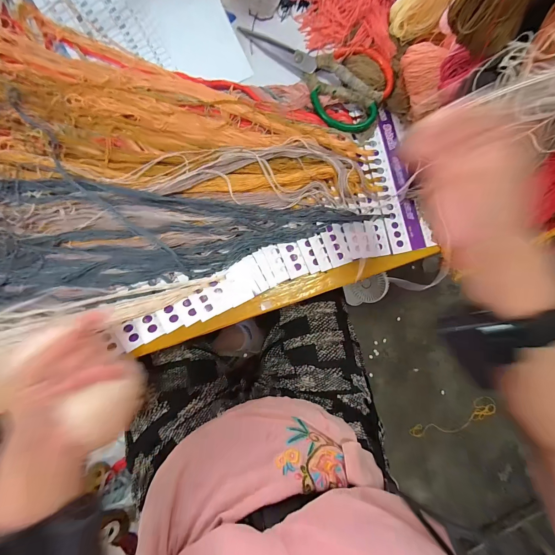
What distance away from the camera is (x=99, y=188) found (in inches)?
12.98

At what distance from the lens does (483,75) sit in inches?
10.92

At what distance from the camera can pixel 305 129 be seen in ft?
1.22

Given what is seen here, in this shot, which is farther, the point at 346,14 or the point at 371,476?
the point at 346,14

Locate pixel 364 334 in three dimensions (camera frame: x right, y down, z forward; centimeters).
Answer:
(30.2, 19.9, 96.0)

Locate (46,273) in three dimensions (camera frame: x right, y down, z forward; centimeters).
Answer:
(-27.5, -0.5, 33.0)

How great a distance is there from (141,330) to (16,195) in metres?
0.20

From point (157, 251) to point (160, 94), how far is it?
8.07 inches

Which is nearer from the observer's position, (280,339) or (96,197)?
(96,197)

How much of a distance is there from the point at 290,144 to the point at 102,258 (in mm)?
277

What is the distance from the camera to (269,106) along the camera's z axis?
36.3cm

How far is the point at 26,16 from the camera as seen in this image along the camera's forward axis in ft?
1.16

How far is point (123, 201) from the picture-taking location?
1.101ft

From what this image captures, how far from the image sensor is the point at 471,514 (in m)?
0.95

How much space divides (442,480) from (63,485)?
1098mm

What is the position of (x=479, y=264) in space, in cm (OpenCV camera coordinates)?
(16.0, -1.0, 21.9)

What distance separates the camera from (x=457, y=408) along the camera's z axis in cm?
91.2

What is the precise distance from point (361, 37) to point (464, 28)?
0.470 ft

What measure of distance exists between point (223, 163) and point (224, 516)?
1.272 ft

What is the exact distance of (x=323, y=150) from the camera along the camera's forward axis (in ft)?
1.22

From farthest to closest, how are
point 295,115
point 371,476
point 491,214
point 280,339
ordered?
point 280,339, point 295,115, point 371,476, point 491,214

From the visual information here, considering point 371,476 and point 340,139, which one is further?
point 340,139

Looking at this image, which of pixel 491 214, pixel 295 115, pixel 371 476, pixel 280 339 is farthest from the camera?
pixel 280 339
